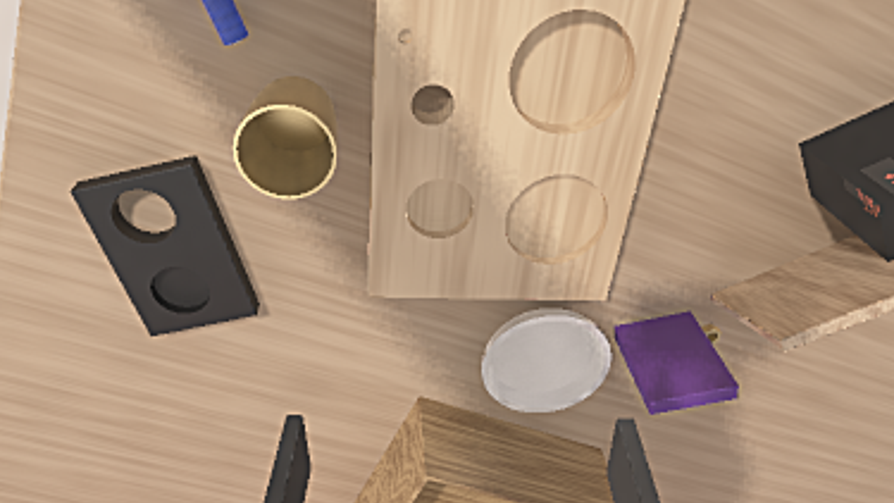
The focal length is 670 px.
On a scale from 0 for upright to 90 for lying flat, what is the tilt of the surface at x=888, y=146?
0 deg
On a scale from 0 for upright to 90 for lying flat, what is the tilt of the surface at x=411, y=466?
0 deg
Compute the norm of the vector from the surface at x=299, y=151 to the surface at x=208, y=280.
7.7 cm
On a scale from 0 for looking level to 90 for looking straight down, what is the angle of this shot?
57 deg
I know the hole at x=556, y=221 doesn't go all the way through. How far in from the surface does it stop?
0.6 cm
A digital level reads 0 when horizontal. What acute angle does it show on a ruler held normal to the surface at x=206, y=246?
90 deg
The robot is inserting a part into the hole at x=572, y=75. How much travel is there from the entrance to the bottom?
1.1 cm
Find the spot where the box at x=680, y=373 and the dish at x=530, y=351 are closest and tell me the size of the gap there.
0.5 cm
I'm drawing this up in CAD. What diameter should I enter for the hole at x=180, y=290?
2.7 cm
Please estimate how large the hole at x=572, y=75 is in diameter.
5.0 cm
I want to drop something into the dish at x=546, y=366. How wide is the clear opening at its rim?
6.1 cm
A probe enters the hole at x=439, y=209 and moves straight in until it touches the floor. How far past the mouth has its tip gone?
0.6 cm
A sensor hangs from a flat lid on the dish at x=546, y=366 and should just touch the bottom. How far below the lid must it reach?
0.9 cm
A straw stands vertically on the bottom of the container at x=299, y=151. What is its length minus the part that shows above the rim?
3.7 cm
